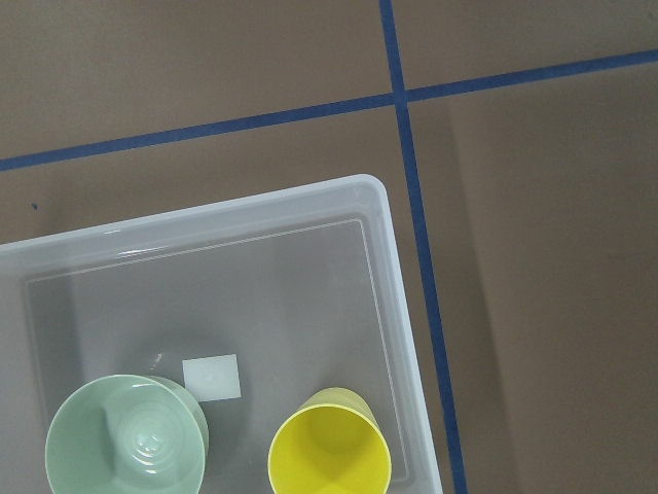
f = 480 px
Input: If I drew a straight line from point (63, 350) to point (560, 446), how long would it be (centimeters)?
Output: roughly 41.3cm
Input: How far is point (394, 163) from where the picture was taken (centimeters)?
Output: Roughly 38.8cm from the viewpoint.
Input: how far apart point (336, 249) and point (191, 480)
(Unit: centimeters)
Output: About 21.0cm, straight-line.
